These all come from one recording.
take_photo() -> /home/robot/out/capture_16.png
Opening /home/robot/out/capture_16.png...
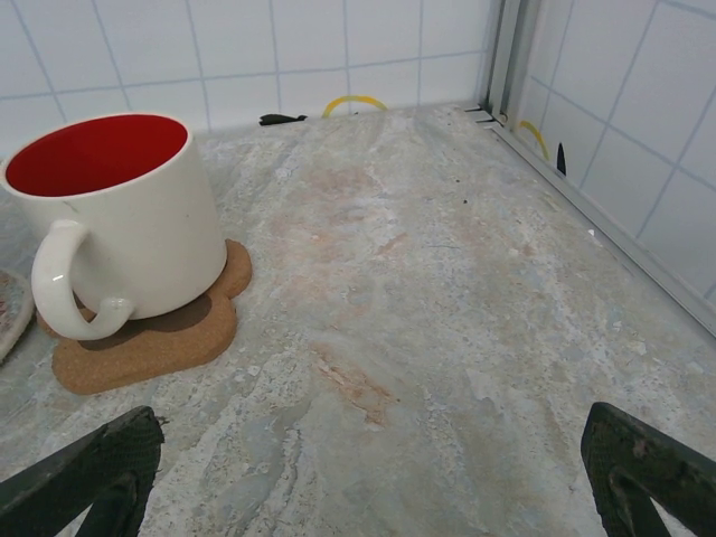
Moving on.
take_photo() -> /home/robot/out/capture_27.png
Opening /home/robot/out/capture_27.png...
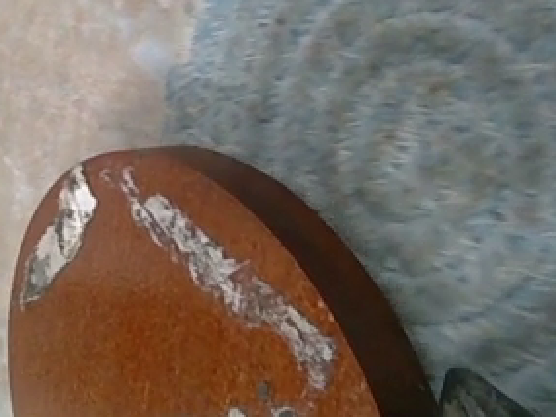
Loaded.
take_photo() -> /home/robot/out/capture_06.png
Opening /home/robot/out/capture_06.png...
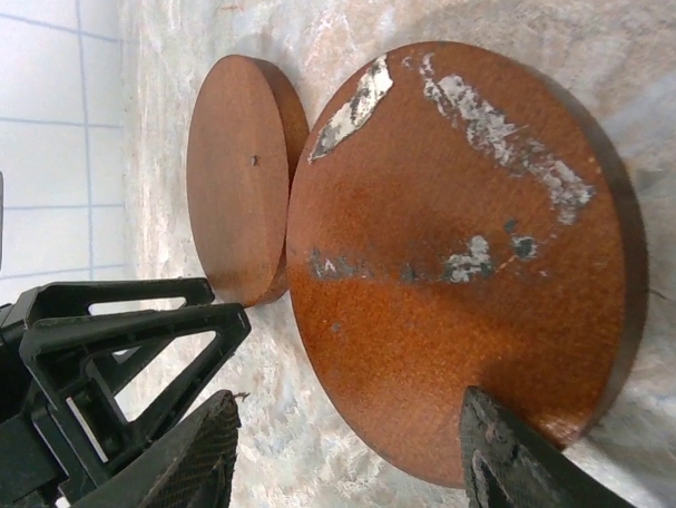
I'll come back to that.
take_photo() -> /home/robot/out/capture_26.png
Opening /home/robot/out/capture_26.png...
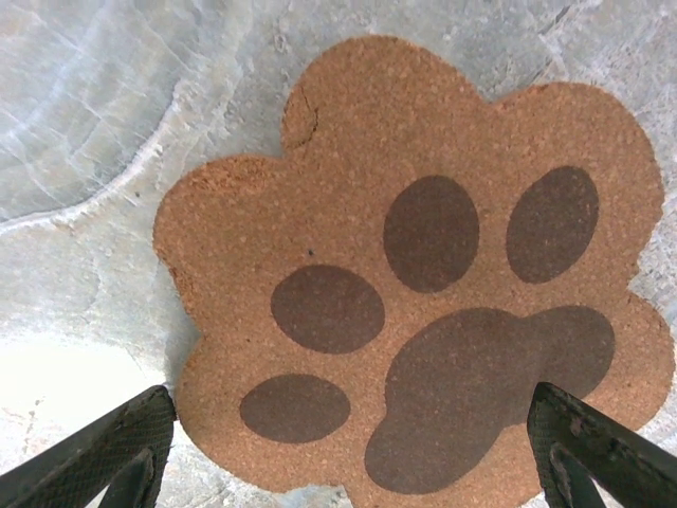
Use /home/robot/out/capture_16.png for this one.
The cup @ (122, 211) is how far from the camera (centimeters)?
18.3 centimeters
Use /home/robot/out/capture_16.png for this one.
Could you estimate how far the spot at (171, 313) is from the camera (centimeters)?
23.5 centimeters
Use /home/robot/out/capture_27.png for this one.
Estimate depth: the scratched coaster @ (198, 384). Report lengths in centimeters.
11.8 centimeters
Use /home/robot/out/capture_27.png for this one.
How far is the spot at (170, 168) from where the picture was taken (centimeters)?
12.0 centimeters
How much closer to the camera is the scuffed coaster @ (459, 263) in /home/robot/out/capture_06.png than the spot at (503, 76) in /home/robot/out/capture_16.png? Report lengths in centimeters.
37.1 centimeters
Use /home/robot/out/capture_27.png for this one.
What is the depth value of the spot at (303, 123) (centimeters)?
12.0 centimeters
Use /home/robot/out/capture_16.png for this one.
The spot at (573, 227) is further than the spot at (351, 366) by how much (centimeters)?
8.0 centimeters
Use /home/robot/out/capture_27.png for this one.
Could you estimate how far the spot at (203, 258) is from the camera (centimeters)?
11.5 centimeters
